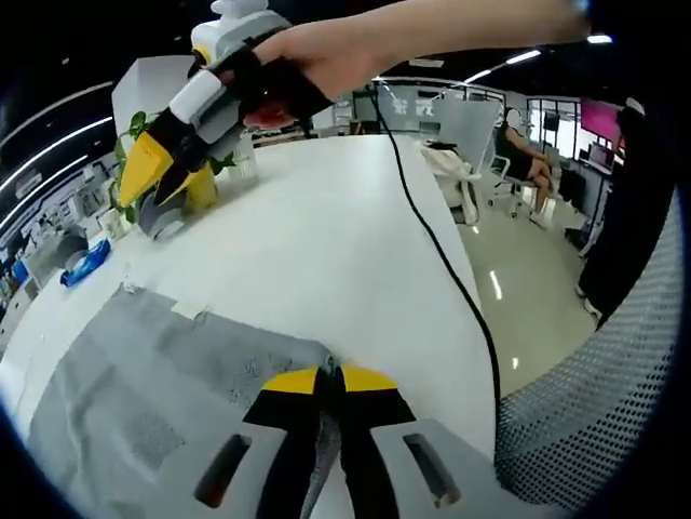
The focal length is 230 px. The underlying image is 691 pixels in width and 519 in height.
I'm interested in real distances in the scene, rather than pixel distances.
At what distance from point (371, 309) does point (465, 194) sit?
0.834 metres

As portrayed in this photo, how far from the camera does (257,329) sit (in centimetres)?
15.6

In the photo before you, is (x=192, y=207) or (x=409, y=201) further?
(x=192, y=207)

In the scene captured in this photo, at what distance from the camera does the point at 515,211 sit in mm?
1922

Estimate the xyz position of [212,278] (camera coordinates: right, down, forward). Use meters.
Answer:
(-0.130, 0.016, 0.213)

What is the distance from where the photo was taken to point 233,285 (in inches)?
7.84

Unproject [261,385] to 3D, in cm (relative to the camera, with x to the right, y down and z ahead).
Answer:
(-4.6, 7.4, 11.9)

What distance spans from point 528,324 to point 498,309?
0.231m

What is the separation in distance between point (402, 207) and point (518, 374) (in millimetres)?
1108

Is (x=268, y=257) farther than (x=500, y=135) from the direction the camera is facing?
No

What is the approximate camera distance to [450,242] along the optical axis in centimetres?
22.3

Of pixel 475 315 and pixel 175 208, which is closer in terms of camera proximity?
pixel 475 315

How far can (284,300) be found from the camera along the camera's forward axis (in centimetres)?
18.0

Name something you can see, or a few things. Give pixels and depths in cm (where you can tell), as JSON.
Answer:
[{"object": "flat grey cloth towel", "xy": [141, 396]}, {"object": "white bench", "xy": [324, 249], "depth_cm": 23.4}]

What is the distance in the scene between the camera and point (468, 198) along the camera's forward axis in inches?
30.60

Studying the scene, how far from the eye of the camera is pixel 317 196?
367mm

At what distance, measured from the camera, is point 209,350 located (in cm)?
14.0

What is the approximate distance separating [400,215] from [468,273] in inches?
4.99
